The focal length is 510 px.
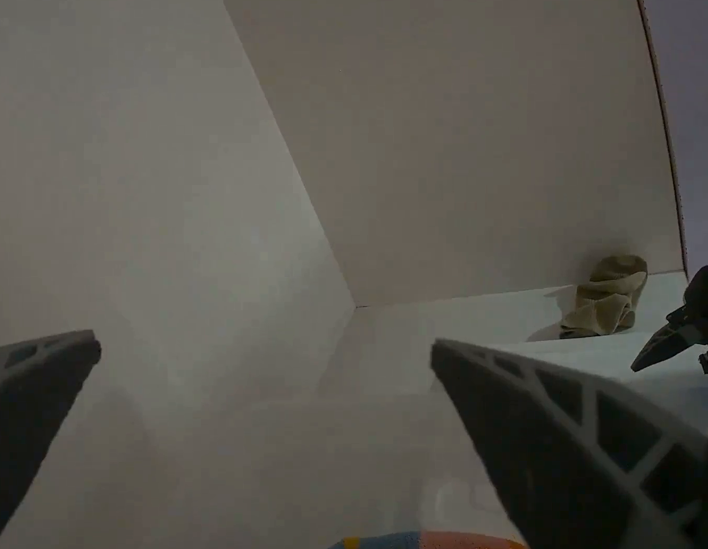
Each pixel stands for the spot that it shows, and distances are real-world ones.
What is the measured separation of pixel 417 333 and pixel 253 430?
0.45 meters

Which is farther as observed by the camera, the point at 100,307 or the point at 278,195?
the point at 278,195

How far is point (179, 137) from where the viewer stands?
58.7 centimetres

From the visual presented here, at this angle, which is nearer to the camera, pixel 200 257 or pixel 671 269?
pixel 200 257

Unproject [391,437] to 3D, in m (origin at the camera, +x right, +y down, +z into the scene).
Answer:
(0.033, 0.134, 0.437)

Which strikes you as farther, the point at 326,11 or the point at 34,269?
the point at 326,11

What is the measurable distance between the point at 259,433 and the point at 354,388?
34.7 cm

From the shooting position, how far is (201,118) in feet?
2.06

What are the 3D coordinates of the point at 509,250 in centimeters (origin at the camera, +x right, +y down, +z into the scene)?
(24.1, -3.4, 80.9)

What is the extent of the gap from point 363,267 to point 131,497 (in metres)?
0.55

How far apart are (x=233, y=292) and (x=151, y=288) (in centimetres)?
14.0

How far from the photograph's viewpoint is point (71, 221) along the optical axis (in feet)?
1.45

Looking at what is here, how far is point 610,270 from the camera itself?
762 mm

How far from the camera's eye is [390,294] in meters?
0.93

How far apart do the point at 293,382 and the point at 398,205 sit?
316 millimetres

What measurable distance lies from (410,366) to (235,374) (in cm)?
27.2

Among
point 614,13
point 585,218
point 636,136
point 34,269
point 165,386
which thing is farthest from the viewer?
point 585,218

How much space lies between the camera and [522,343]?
2.354 ft

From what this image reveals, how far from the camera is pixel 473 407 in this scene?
9.9 centimetres

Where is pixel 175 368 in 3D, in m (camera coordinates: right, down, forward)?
(-0.191, 0.107, 0.547)

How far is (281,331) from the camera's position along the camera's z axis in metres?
0.74

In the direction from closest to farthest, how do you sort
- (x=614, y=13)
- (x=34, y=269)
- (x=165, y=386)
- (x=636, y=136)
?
(x=34, y=269) < (x=165, y=386) < (x=614, y=13) < (x=636, y=136)

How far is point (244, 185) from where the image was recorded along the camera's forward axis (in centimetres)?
69.7
